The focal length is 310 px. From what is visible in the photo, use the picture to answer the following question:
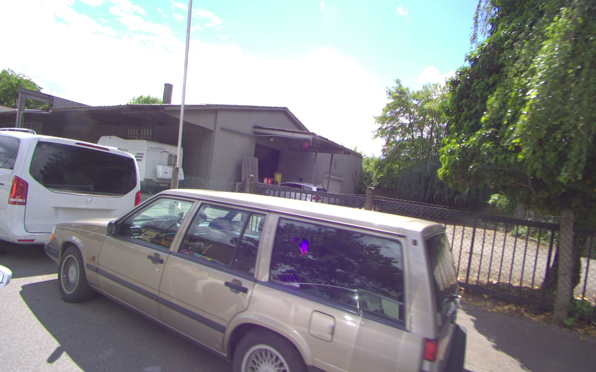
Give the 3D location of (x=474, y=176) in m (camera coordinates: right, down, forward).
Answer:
(2.92, -0.29, 5.13)

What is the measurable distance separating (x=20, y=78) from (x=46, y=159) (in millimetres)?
64354

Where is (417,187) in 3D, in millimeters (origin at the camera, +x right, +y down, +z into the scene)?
(11057, -627, 28564)

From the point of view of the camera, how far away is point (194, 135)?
18200 millimetres

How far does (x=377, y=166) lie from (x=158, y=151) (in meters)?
23.4

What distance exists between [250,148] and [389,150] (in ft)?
73.2

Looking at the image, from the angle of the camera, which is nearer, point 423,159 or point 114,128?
point 114,128

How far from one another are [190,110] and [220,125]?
196 cm

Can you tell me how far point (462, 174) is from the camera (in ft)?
17.1

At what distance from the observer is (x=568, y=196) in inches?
196

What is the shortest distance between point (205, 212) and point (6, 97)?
221 feet

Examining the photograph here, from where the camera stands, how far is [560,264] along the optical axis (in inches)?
197

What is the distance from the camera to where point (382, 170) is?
32.9 meters

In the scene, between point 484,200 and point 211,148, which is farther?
point 484,200

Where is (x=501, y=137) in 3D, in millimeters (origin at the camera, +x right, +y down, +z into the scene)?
(2773, -753, 4196)

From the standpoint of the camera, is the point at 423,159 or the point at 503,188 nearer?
the point at 503,188

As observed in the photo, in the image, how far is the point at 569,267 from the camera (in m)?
4.28

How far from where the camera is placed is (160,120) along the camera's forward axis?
2006 centimetres

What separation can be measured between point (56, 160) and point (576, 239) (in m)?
7.95

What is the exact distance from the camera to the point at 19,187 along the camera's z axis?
164 inches

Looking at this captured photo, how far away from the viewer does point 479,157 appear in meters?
5.06

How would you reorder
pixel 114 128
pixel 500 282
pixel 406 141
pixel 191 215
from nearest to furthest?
pixel 191 215 → pixel 500 282 → pixel 114 128 → pixel 406 141

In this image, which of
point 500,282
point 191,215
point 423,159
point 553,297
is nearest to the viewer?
point 191,215
